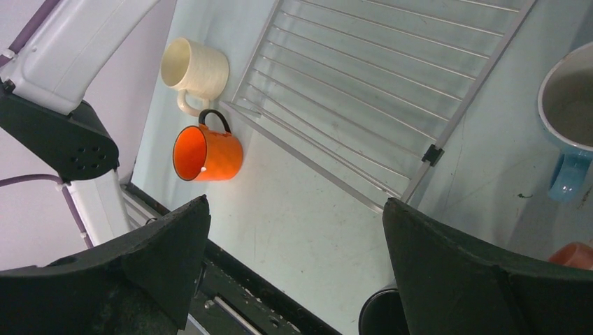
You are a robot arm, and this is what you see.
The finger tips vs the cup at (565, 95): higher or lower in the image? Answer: Lower
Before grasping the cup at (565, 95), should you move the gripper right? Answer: Yes
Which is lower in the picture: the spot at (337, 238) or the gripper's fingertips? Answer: The spot at (337, 238)
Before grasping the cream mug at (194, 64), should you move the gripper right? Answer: No
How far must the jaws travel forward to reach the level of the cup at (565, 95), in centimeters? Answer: 14.2 centimeters
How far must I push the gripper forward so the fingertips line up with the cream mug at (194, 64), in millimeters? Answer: 377 millimeters
